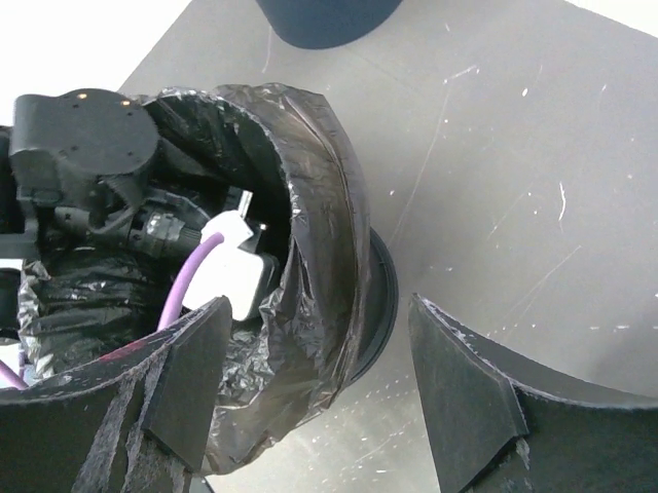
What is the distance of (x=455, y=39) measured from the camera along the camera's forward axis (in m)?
0.50

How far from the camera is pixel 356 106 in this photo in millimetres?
525

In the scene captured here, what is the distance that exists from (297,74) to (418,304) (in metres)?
0.51

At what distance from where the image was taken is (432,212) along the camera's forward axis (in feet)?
1.50

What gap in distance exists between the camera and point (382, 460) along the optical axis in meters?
0.41

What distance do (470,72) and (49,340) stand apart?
499mm

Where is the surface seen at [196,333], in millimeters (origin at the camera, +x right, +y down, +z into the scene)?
(-36, 23, 109)

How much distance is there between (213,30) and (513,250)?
0.57m

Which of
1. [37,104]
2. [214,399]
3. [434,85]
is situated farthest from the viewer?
[434,85]

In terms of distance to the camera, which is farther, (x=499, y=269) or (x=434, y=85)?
(x=434, y=85)

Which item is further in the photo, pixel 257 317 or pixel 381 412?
pixel 381 412

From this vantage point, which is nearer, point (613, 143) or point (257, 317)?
point (257, 317)

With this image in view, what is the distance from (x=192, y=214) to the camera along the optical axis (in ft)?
0.96

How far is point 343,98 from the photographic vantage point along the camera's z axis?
0.54 metres

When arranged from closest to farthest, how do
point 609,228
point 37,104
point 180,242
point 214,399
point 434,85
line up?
point 214,399, point 37,104, point 180,242, point 609,228, point 434,85

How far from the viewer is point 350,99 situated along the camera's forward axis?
0.53 meters

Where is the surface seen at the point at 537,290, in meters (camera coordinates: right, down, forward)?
(0.210, 0.041, 0.403)

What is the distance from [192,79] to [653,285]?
2.161 ft

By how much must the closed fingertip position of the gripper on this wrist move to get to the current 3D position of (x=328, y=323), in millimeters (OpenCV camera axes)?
(3, 21, 76)

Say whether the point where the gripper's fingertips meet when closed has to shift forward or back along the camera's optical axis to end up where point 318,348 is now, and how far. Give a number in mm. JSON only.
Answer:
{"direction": "forward", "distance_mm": 72}

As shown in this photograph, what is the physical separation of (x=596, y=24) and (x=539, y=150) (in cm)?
16.1

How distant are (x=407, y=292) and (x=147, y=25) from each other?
644 mm

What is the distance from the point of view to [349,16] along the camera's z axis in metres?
0.52

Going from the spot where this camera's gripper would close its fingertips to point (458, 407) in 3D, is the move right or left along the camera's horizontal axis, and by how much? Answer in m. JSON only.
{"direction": "right", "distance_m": 0.035}

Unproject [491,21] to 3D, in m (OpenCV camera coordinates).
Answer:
(0.200, -0.281, 0.489)

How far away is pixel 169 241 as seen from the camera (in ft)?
0.95

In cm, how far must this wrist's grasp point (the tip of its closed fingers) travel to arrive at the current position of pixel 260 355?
7.4
